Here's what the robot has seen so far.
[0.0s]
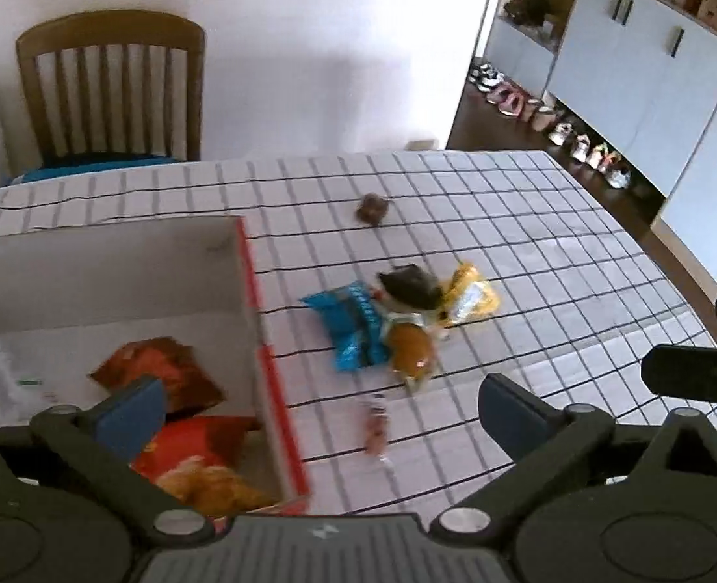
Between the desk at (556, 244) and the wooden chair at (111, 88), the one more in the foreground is the desk.
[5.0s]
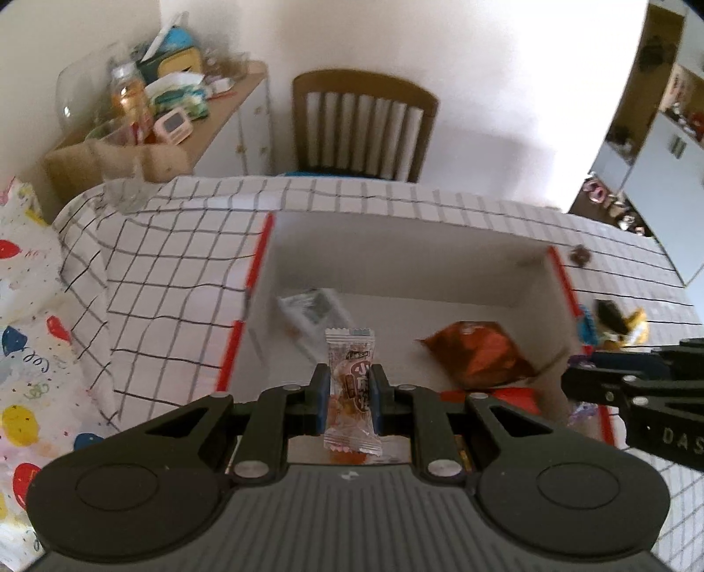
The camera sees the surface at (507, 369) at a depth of 23.7 centimetres.
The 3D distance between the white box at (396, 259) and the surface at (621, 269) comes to 43.1 centimetres.
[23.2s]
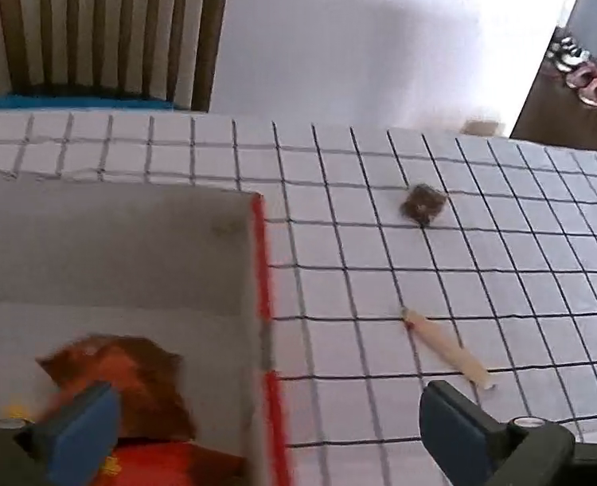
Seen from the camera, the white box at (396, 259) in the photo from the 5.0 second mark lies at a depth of 30.4 centimetres.
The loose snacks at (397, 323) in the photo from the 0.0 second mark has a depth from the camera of 38.8 centimetres.
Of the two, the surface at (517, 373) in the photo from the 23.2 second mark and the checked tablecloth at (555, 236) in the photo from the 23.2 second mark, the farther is the checked tablecloth at (555, 236) in the photo from the 23.2 second mark.
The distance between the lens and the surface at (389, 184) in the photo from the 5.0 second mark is 47.2 centimetres.
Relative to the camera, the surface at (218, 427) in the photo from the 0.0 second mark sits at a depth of 27.2 centimetres.
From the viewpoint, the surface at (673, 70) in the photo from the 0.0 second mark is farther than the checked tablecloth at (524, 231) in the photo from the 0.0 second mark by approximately 106.6 centimetres.
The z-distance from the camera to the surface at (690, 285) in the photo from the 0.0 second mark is 174.3 centimetres.
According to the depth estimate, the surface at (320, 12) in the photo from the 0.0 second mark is 99.2 centimetres from the camera.
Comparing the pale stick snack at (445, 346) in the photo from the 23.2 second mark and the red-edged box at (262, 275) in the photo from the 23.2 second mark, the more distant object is the pale stick snack.
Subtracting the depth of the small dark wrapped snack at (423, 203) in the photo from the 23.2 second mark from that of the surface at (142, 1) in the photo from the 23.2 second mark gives 49.7 centimetres.
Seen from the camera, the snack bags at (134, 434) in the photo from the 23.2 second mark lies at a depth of 26.2 centimetres.
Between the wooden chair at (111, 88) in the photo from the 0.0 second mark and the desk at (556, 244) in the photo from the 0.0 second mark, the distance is 94.1 centimetres.
